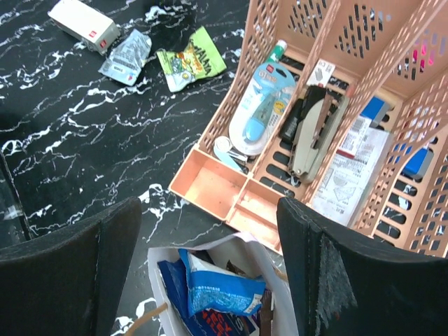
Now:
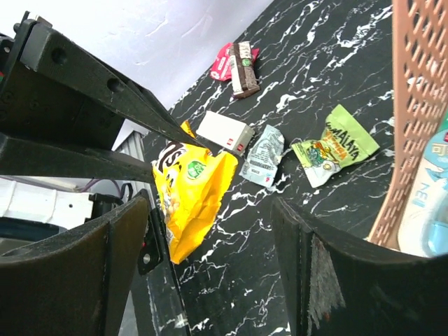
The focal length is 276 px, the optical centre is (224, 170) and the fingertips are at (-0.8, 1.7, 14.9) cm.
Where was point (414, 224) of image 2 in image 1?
[240, 120]
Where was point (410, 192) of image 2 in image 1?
[241, 99]
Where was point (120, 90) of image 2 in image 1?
out of view
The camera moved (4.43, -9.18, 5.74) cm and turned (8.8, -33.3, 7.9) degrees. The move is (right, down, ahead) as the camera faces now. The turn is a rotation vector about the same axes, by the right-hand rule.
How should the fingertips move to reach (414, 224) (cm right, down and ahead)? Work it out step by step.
Match in image 1: (240, 120)
Lens distortion: small
Without the rotation = (240, 120) rotated by (-8.8, 33.3, -7.9) degrees = (420, 143)
Shift in y = 143 − 224 = -81 px
Pixels from centre = 143 − 170 = -27 px
Depth = (focal length × move down − pixels from centre × move ahead) ÷ shift = (276 × (-9.18) − (-27) × 5.74) ÷ (-81) = (-2533.68 − (-154.98)) ÷ (-81) = -2378.7 ÷ (-81) = 29.4 cm
Right of the camera ≈ 20.5 cm
Down from the camera ≈ 5.8 cm
From the fingertips = (right, down, depth) − fingertips = (20.5, 5.8, 29.4) − (-0.8, 1.7, 14.9) = (21.3, 4.1, 14.5) cm
Between the fingers? no
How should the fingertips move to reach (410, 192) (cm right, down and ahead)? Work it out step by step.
Match in image 1: (241, 99)
Lens distortion: small
Without the rotation = (241, 99) rotated by (-8.8, 33.3, -7.9) degrees = (416, 118)
Shift in y = 118 − 192 = -74 px
Pixels from centre = 118 − 170 = -52 px
Depth = (focal length × move down − pixels from centre × move ahead) ÷ shift = (276 × (-9.18) − (-52) × 5.74) ÷ (-74) = (-2533.68 − (-298.48)) ÷ (-74) = -2235.2 ÷ (-74) = 30.2 cm
Right of the camera ≈ 20.6 cm
Down from the camera ≈ 2.4 cm
From the fingertips = (right, down, depth) − fingertips = (20.6, 2.4, 30.2) − (-0.8, 1.7, 14.9) = (21.4, 0.7, 15.3) cm
Between the fingers? no
